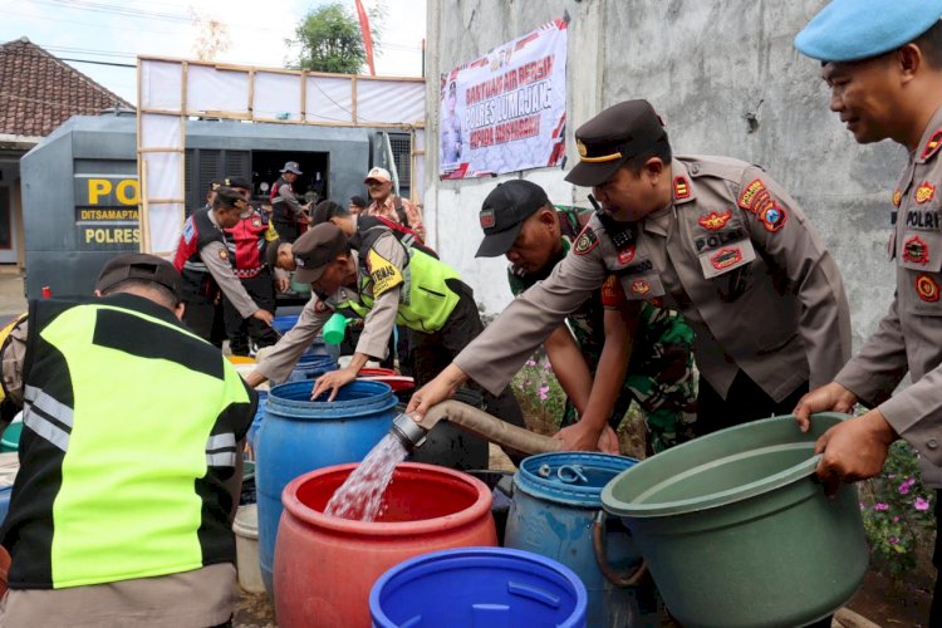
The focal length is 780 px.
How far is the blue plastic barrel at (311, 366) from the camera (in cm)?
448.0
